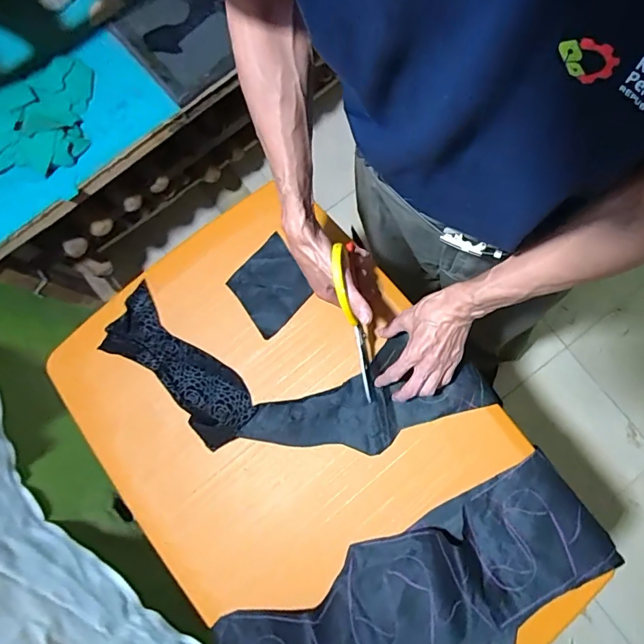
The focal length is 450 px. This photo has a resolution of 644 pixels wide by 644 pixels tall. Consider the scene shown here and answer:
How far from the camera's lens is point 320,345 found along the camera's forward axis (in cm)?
66.1

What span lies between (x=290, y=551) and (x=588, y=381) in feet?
3.51

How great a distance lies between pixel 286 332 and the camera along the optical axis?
68.0 centimetres

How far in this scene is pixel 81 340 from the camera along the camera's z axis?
0.73 m

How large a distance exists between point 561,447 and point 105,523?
1.15 metres

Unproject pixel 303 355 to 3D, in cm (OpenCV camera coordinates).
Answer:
(-2.0, 4.9, 66.7)

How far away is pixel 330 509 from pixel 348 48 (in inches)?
21.70

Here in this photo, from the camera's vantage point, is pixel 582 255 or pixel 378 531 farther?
pixel 378 531

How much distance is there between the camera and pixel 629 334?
1283 millimetres

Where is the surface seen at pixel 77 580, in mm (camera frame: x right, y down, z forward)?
(-349, 379, 723)

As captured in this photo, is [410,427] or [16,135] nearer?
[410,427]

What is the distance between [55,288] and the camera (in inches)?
46.47

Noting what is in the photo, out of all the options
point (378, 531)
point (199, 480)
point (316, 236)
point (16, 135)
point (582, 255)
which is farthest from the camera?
point (16, 135)

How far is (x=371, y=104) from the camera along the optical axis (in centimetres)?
39.0

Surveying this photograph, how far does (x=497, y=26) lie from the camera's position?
20.8cm

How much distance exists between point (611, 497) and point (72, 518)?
131.2cm

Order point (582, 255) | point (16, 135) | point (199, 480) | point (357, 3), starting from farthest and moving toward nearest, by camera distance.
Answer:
point (16, 135)
point (199, 480)
point (582, 255)
point (357, 3)

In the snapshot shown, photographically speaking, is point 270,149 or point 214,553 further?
point 214,553

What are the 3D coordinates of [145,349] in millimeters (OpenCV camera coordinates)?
(-252, 40, 715)

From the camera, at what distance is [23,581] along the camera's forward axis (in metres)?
0.67

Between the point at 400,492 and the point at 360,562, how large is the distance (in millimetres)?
104

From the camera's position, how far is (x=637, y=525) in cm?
117.7

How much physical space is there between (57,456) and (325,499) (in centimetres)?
57.0
